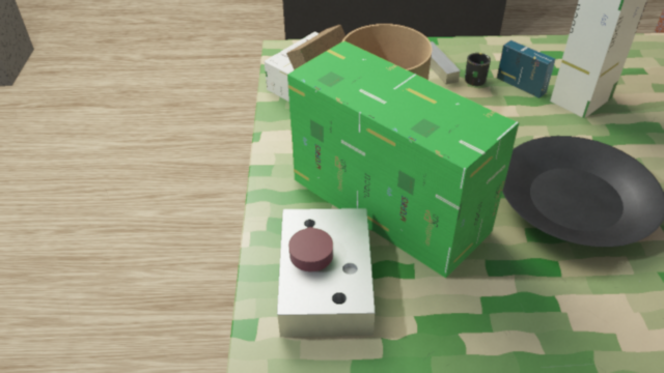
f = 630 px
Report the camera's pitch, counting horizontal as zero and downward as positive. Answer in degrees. 44 degrees
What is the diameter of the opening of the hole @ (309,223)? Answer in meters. 0.014 meters
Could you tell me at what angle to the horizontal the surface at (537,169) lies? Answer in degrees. 21 degrees
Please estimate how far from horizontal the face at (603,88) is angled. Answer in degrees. 90 degrees
